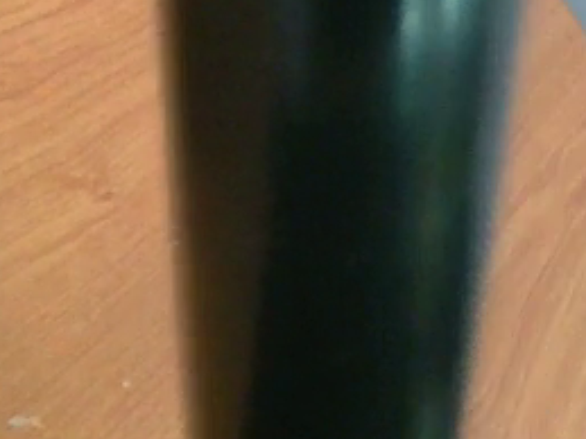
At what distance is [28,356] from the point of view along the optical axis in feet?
0.721

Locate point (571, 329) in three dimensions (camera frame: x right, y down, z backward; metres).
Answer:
(0.112, 0.044, -0.357)

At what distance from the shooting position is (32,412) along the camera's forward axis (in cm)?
21.5

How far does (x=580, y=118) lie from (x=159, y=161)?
235mm

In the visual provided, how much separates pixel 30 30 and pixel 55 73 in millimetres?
14

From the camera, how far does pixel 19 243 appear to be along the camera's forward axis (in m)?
0.229

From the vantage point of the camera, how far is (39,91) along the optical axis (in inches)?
9.77

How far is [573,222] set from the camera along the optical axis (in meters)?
0.385

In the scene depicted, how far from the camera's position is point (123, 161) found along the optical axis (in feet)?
0.844

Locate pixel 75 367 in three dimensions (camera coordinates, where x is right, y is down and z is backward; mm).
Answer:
(-56, 38, -226)

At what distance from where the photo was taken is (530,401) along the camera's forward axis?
32.7 centimetres

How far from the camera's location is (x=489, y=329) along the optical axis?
32.7cm

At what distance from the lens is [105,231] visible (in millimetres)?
245

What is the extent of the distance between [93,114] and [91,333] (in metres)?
0.065

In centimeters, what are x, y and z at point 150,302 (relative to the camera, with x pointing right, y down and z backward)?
(-4.0, 2.3, -24.6)

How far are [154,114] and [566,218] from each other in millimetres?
199
